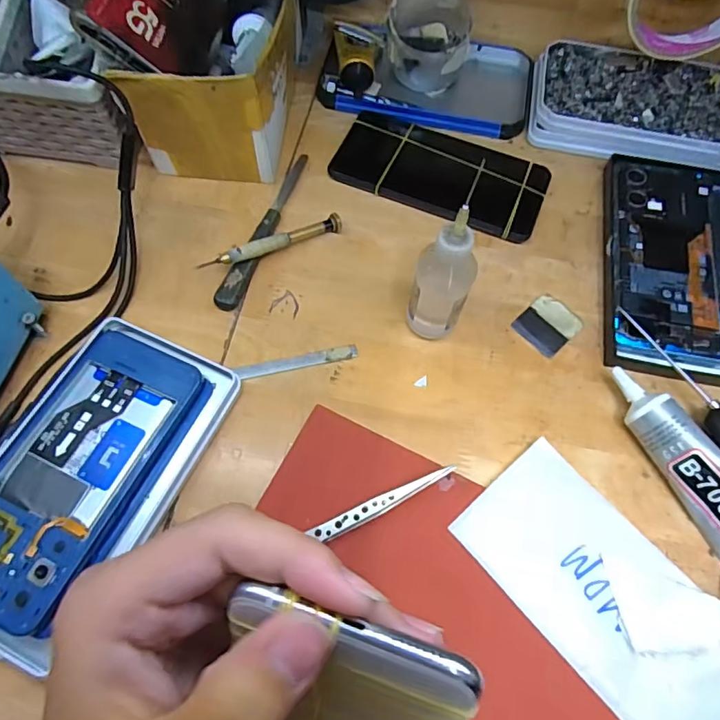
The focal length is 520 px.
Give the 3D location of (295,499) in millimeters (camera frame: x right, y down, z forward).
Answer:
(-37, 80, 297)

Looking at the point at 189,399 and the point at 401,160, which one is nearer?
the point at 189,399

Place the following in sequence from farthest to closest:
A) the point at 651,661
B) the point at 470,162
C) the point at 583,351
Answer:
the point at 470,162 → the point at 583,351 → the point at 651,661

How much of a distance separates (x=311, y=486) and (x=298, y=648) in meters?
0.164

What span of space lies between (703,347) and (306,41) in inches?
16.25

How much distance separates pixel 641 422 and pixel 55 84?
0.423m

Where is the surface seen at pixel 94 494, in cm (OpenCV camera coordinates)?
(-14.6, 7.4, 28.4)

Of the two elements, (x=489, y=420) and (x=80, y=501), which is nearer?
(x=80, y=501)

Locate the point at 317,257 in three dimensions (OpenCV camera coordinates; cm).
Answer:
(-3.1, -7.4, 37.2)

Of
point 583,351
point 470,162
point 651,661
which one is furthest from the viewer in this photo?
point 470,162

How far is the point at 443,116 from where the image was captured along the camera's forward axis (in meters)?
0.424

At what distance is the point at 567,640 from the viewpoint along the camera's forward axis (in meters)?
0.267

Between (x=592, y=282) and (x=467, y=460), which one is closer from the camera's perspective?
(x=467, y=460)

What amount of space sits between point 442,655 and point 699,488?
0.228 metres

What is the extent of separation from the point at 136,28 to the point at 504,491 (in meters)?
0.352

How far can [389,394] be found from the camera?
1.082ft

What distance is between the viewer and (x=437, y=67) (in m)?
0.412

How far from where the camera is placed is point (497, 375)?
1.108 ft

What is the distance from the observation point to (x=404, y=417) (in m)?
0.323

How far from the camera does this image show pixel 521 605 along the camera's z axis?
0.898 ft

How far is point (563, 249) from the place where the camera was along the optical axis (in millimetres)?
384

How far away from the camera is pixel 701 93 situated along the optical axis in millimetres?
420

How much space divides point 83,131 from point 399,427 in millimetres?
305
